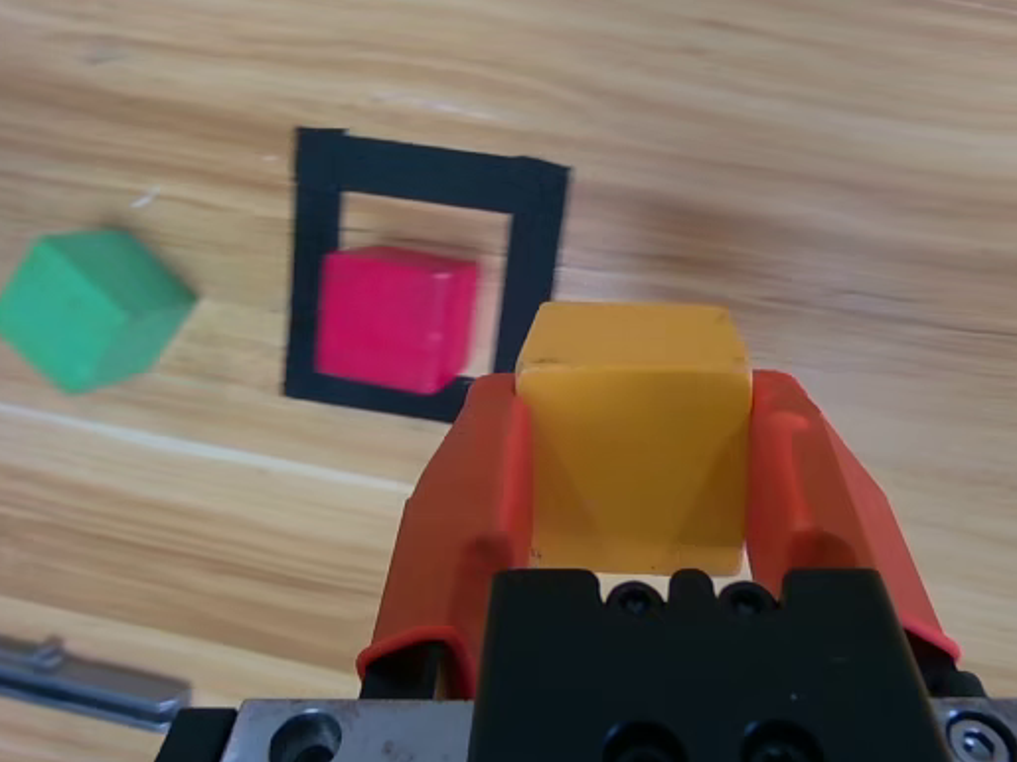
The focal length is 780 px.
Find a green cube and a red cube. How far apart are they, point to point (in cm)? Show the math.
Green cube: at (91, 306), depth ≈ 26.1 cm
Red cube: at (397, 306), depth ≈ 24.4 cm
Difference across the image ≈ 10.9 cm
Depth difference = 26.1 - 24.4 = 1.7 cm
Total distance = √(difference across the image² + depth difference²) = √(10.9² + 1.7²) = 11.0 cm
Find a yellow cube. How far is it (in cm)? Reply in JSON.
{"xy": [634, 391], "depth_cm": 13.3}
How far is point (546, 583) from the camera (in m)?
0.082
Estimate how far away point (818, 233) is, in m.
0.264
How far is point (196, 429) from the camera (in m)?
0.312
